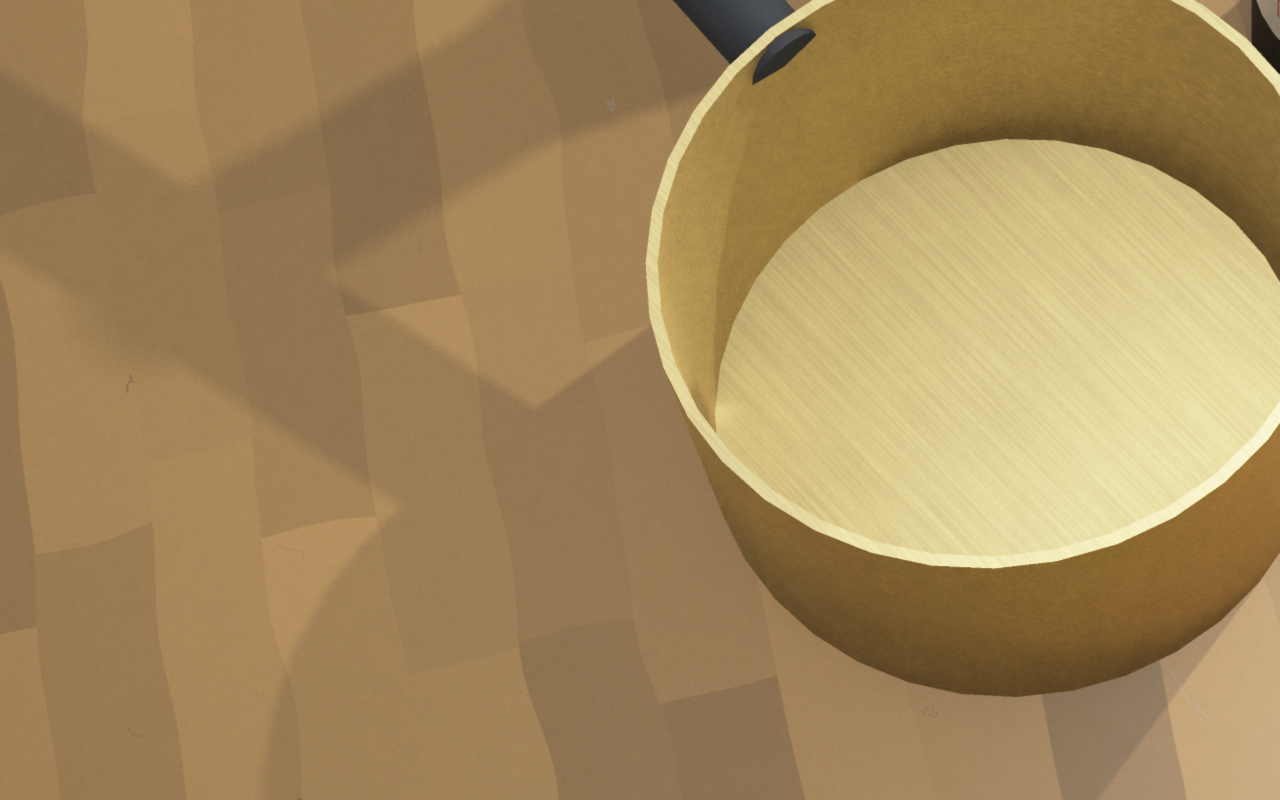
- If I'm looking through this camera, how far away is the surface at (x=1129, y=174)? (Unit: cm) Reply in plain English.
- Around 103.2 cm.
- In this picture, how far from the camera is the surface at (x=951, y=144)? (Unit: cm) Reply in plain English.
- Around 104.3 cm.
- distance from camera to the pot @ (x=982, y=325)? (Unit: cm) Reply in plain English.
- I'd estimate 102.0 cm.
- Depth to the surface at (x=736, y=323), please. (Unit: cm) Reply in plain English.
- Close to 103.1 cm.
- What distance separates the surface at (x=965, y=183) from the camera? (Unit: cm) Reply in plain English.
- 103.8 cm from the camera.
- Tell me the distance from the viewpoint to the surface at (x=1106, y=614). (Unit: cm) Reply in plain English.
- 93.2 cm from the camera.
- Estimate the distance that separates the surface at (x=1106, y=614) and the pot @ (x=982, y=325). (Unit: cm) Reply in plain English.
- I'd say 11.7 cm.
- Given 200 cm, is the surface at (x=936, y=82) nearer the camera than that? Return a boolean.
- True
